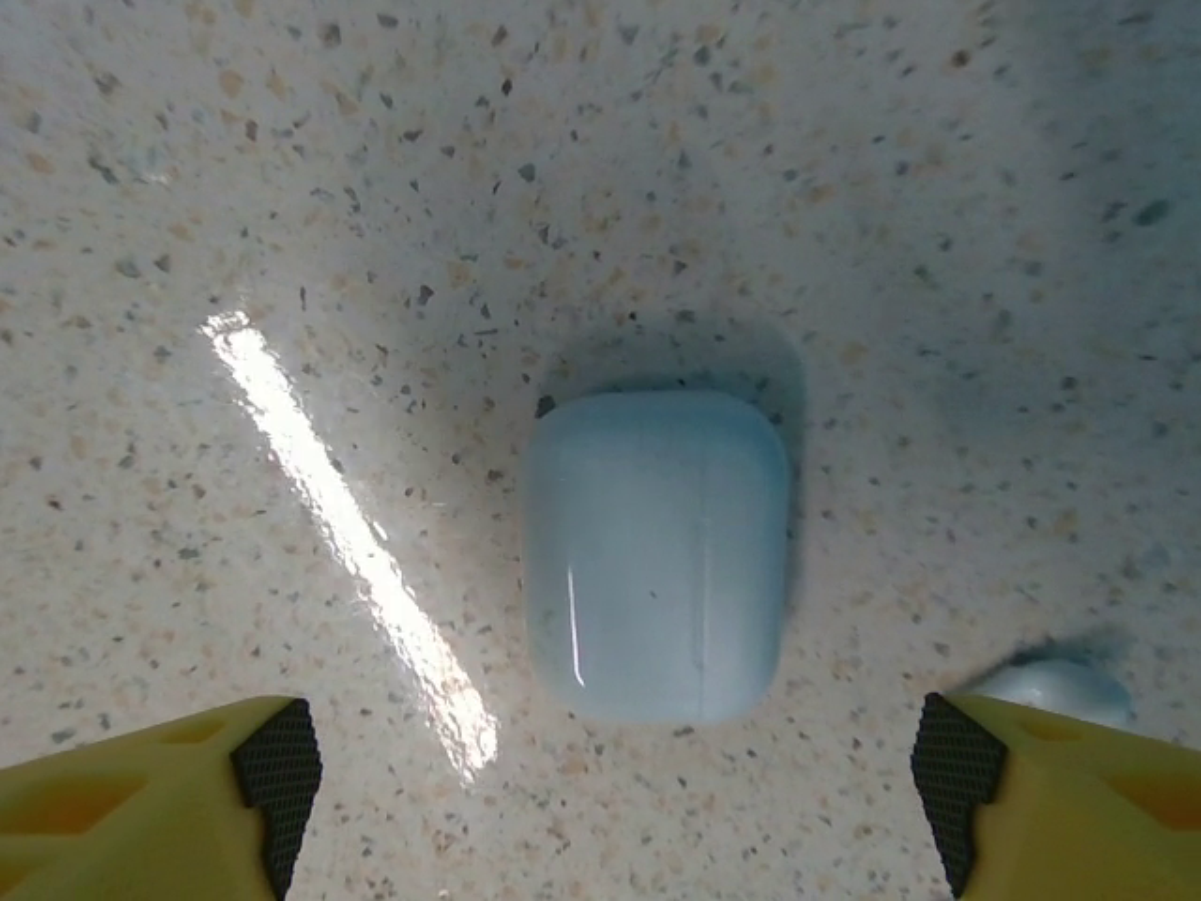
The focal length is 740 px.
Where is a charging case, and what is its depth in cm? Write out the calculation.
Pixel: (657, 554)
Edge pixels: (652, 721), (660, 390)
Size in pixels = √((660 - 652)² + (721 - 390)²) = 331 px
True size ≈ 5.6 cm
Distance from the camera = focal length · true size / size in pixels = 740 · 5.6 / 331 = 12.5 cm
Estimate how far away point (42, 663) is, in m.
0.147
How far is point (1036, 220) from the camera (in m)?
0.120
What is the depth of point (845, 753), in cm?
15.1
